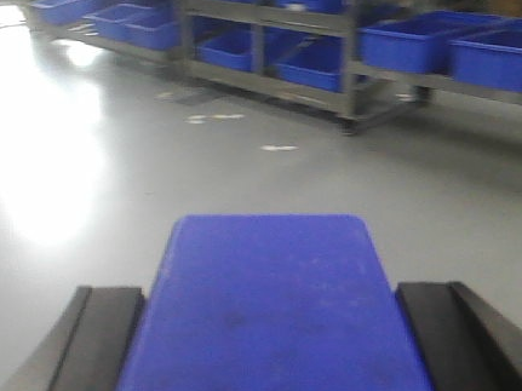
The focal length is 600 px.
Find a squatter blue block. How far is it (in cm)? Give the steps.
Location: (274, 362)
Edge pixels: (132, 343), (414, 343)
Apparent size = 414 - 132 = 282 px
Physical size ≈ 4.5 cm
Depth = focal length * physical size / apparent size = 600 * 4.5 / 282 = 9.6 cm
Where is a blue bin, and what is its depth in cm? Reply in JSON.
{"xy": [386, 47], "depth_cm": 228.7}
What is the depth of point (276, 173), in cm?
239.9
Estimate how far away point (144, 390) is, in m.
0.09
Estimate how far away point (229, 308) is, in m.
0.10
